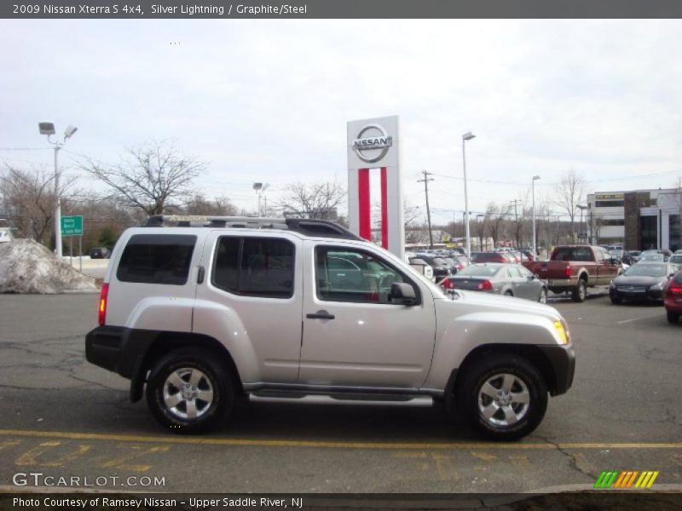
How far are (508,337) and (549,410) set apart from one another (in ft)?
5.54

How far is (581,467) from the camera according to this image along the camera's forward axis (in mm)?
4953

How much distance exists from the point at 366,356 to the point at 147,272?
7.60 ft

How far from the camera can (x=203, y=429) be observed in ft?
18.4

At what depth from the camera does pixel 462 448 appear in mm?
5410

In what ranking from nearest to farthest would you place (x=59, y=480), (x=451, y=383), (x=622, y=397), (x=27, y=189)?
(x=59, y=480)
(x=451, y=383)
(x=622, y=397)
(x=27, y=189)

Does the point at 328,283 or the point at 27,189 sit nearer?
the point at 328,283

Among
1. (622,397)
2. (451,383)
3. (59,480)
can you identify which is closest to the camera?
(59,480)

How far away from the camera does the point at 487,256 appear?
112 feet

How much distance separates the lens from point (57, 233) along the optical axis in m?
27.6

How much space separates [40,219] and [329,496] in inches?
1340

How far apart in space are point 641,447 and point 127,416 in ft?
16.8

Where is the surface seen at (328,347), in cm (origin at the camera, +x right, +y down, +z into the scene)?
(-12, 87, 556)

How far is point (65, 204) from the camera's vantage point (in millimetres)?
35344

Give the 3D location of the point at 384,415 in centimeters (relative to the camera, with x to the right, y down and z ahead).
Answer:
(48, 177, 654)

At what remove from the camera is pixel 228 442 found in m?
5.51

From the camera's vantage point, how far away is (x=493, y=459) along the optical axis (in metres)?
5.11

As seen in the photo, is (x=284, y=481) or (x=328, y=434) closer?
(x=284, y=481)

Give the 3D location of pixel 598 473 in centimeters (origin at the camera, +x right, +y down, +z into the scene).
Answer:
(209, 177, 481)

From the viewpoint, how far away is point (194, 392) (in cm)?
560

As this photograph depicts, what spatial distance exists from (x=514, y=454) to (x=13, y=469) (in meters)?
4.20

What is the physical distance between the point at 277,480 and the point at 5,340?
348 inches

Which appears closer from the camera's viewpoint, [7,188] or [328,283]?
[328,283]
